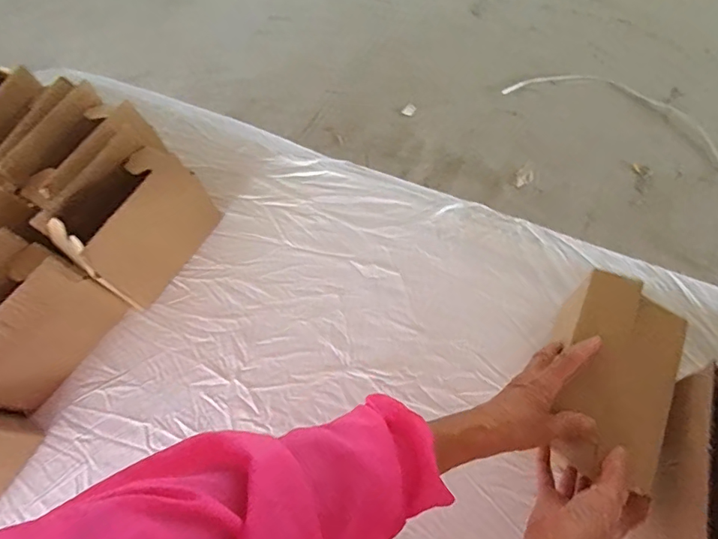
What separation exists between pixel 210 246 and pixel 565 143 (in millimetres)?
1283

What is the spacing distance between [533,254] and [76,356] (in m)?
0.613

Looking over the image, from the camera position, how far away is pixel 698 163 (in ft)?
4.872

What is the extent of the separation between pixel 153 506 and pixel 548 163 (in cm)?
155.2

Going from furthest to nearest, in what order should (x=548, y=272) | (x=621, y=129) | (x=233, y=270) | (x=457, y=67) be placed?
(x=457, y=67) → (x=621, y=129) → (x=233, y=270) → (x=548, y=272)

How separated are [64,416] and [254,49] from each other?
1.735 metres

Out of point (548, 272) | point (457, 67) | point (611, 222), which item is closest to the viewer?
point (548, 272)

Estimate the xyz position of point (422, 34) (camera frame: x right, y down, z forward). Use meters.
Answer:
(0.248, -0.924, 1.864)

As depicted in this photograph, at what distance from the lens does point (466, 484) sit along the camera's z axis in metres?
0.548

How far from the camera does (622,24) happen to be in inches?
72.06

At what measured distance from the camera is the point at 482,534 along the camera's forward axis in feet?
1.677

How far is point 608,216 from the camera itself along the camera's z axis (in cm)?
139.3

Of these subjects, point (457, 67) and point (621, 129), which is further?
point (457, 67)

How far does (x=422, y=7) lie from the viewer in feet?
6.352

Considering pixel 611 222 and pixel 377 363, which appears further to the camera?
pixel 611 222

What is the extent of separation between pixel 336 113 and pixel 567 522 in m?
1.598

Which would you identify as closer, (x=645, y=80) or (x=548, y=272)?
(x=548, y=272)

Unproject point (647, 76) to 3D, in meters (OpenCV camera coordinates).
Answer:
(1.030, -0.686, 1.691)

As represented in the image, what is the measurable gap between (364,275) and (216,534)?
451mm

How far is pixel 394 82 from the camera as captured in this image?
1.768 meters

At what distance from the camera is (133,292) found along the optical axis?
64.3cm

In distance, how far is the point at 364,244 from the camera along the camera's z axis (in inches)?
27.02

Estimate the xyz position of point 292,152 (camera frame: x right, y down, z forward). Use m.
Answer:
(-0.112, -0.199, 0.804)
